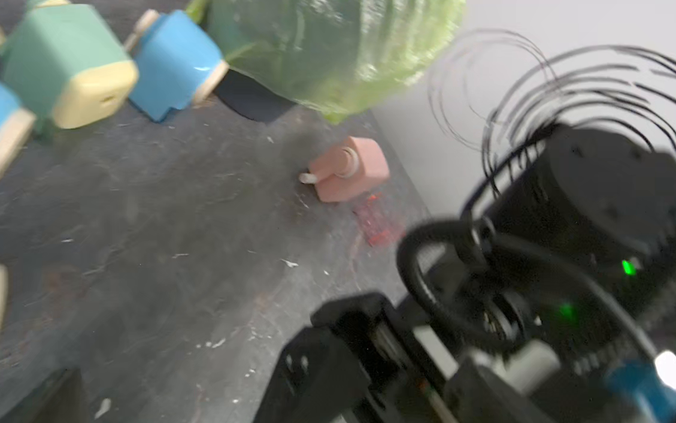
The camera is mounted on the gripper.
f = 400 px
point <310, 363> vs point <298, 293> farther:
point <298, 293>
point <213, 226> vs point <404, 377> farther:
point <213, 226>
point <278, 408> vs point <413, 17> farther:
point <413, 17>
